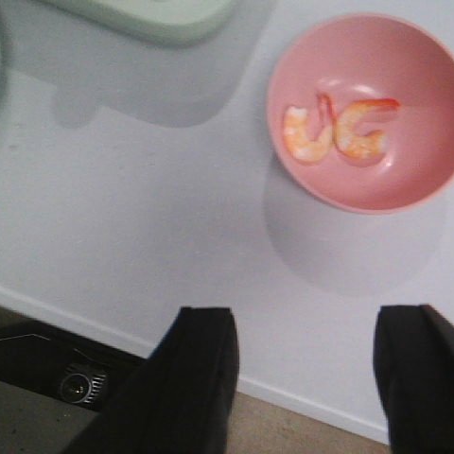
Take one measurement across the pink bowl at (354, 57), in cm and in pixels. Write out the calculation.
Physical size ≈ 12.9 cm
Edge pixels: (328, 21), (411, 204)
Size in pixels = √((411 - 328)² + (204 - 21)²) = 201 px
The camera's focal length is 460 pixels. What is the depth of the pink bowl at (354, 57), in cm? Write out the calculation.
Distance = focal length × physical size / size in pixels = 460 × 12.9 / 201 = 29.5 cm
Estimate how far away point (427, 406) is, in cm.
8.1
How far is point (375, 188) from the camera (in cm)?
32.8
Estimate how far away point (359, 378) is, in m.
0.319
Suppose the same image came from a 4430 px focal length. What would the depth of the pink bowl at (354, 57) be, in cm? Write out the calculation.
Distance = focal length × physical size / size in pixels = 4430 × 12.9 / 201 = 284.3 cm
